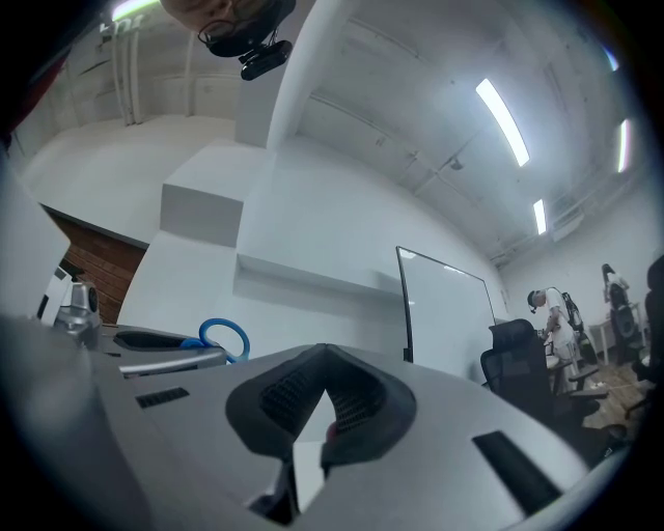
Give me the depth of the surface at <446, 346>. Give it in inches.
27.3 inches
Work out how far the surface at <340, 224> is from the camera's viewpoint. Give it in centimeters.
99.1 centimeters
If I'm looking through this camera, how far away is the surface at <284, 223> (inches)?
31.8 inches
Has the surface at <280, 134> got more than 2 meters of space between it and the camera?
No
